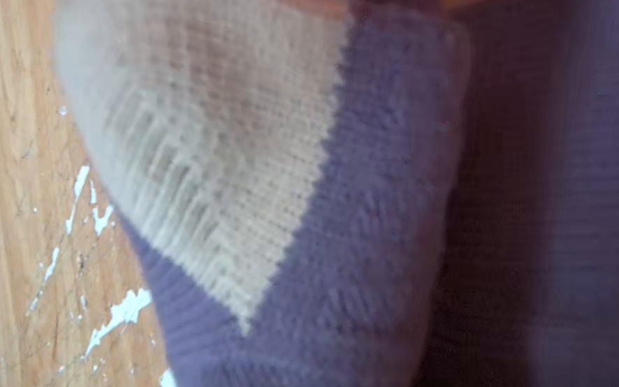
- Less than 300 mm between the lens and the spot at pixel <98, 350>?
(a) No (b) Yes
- (b)
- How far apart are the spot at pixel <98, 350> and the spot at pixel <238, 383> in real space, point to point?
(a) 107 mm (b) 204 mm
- (a)
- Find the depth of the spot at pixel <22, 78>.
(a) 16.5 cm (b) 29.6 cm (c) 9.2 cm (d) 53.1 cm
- (a)
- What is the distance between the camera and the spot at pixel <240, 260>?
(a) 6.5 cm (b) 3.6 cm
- (a)
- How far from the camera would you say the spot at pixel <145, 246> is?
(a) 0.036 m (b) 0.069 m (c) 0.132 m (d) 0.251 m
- (b)
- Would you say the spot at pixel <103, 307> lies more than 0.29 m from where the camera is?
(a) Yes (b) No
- (b)
